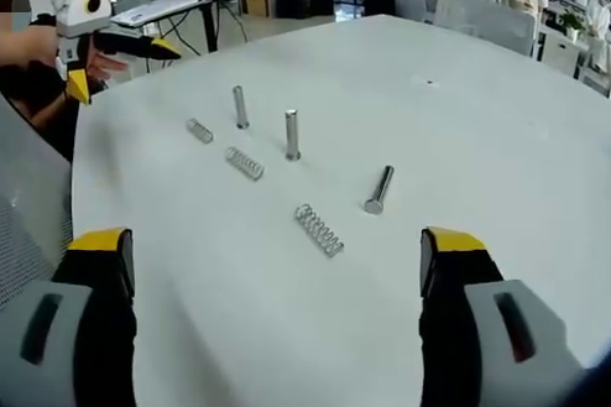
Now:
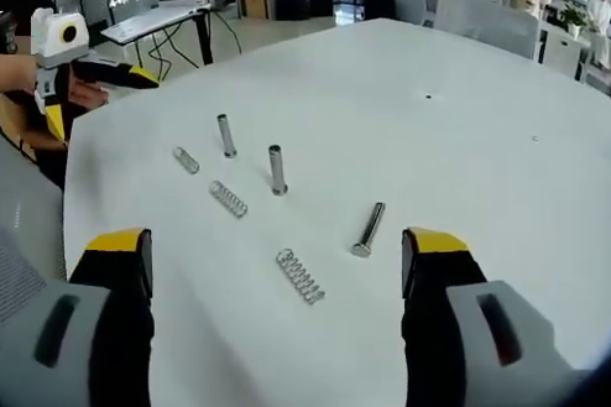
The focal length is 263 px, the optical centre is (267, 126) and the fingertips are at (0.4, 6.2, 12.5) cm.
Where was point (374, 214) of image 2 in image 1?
[383, 175]
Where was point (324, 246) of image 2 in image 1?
[339, 203]
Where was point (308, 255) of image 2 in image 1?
[324, 211]
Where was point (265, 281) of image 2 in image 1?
[284, 235]
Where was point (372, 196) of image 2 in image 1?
[381, 161]
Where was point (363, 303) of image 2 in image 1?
[379, 255]
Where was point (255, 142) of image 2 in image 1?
[267, 116]
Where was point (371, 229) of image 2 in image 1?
[382, 187]
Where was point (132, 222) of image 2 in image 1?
[145, 188]
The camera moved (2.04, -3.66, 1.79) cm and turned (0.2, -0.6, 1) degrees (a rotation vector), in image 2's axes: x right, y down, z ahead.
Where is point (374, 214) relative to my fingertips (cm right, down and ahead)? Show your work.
In image 1: (383, 175)
Lens distortion: too large to triangulate
Depth: about 23.5 cm
Right of the camera: about 10.6 cm
Down from the camera: about 8.7 cm
From the fingertips = (right, down, depth) - fingertips = (10.6, 8.7, 23.5) - (0.4, 6.2, 12.5) = (10.2, 2.5, 11.0) cm
Between the fingers? no
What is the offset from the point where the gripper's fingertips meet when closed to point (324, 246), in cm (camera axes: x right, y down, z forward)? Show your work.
In image 1: (339, 203)
Lens distortion: too large to triangulate
Depth: about 22.0 cm
Right of the camera: about 5.3 cm
Down from the camera: about 11.1 cm
From the fingertips = (right, down, depth) - fingertips = (5.3, 11.1, 22.0) - (0.4, 6.2, 12.5) = (4.9, 4.9, 9.5) cm
Between the fingers? no
